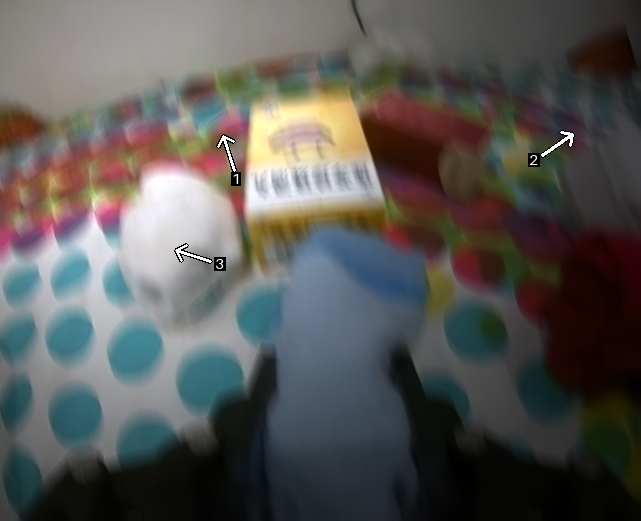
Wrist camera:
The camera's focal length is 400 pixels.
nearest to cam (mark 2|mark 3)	mark 3
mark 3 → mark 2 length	247 millimeters
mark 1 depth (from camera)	226 millimeters
